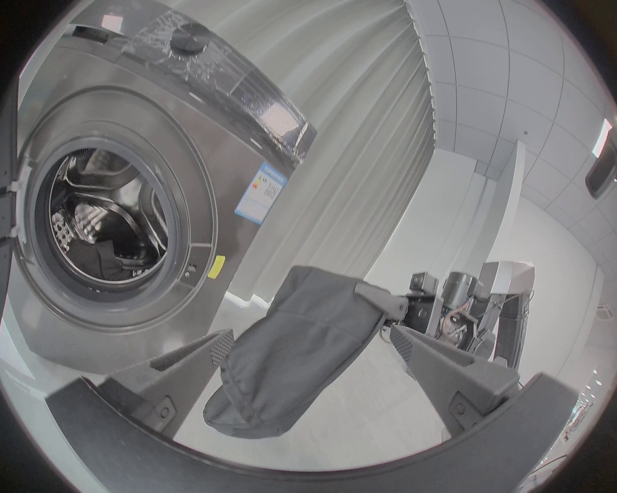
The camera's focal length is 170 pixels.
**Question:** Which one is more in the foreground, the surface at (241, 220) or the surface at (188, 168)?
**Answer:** The surface at (188, 168)

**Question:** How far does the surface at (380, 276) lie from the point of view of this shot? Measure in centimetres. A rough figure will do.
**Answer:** 229 cm

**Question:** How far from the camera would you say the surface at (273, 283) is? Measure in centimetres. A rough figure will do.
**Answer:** 113 cm

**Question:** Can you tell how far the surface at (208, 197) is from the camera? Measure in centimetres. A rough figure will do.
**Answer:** 25 cm

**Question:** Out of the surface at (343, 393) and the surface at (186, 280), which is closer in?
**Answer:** The surface at (186, 280)

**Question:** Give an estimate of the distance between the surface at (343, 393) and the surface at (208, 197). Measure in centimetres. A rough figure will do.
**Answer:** 106 cm

